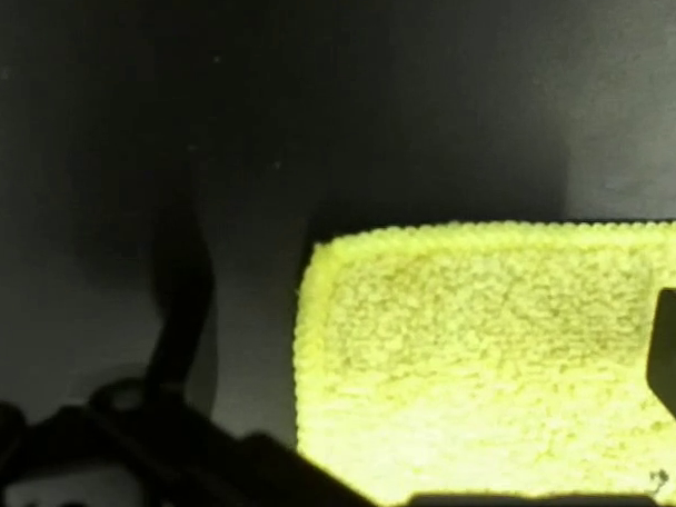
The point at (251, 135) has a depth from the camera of 15 centimetres.
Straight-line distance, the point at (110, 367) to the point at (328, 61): 7 centimetres.
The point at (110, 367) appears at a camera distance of 16 centimetres.
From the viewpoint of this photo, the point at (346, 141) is 15 centimetres away.
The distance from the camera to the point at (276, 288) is 16 centimetres.
